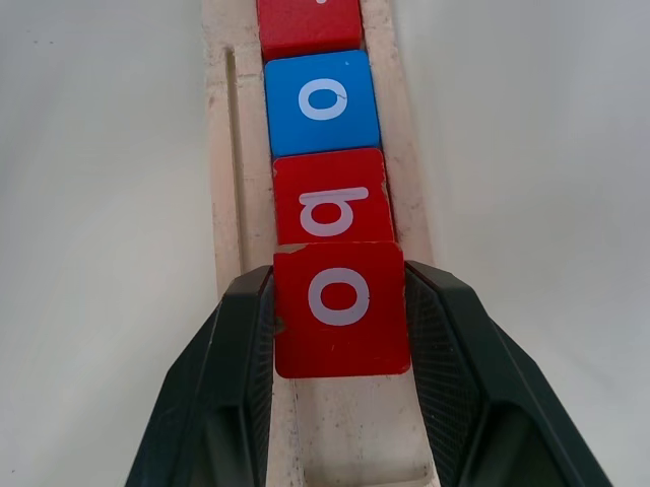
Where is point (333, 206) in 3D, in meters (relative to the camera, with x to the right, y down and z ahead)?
(0.004, -0.010, 0.115)

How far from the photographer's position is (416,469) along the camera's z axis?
0.104 meters

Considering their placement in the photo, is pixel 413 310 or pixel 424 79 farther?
pixel 424 79

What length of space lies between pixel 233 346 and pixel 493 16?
13.5cm

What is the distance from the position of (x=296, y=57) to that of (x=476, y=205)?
7.5cm

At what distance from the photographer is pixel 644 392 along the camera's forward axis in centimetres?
10.6

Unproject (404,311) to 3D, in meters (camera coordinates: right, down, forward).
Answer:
(0.020, 0.016, 0.094)

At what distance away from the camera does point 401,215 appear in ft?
0.384

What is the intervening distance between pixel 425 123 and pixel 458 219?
0.104 feet

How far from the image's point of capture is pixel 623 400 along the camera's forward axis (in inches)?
4.17

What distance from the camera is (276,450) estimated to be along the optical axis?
108mm

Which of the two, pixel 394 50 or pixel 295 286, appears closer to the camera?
pixel 295 286

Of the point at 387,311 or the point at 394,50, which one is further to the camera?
the point at 394,50

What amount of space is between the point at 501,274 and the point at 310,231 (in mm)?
55

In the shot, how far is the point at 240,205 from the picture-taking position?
0.407ft

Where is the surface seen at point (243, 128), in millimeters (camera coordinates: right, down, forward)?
(-25, -37, 129)

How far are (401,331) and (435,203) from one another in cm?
4.2

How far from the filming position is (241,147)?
0.128 metres

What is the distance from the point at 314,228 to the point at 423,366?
1.92 inches

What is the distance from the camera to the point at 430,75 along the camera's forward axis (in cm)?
12.6

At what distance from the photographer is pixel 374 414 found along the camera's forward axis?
0.106 metres
